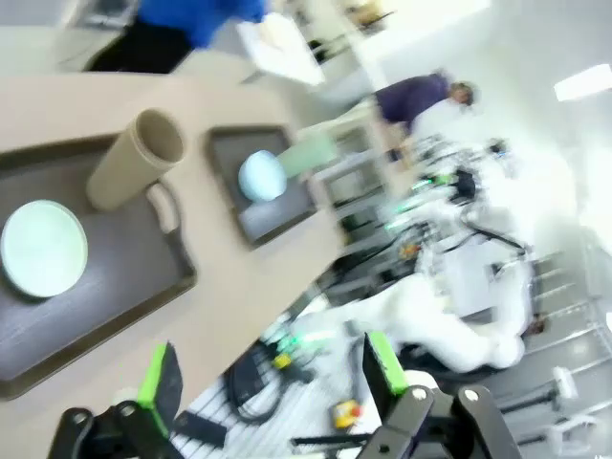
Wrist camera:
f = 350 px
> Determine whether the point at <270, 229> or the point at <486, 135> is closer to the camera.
The point at <270, 229>, I think.
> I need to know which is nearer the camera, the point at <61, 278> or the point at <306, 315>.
The point at <61, 278> is nearer.
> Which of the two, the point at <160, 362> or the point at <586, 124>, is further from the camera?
The point at <586, 124>, I'd say.
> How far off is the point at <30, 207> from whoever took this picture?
Its depth is about 33.2 centimeters.
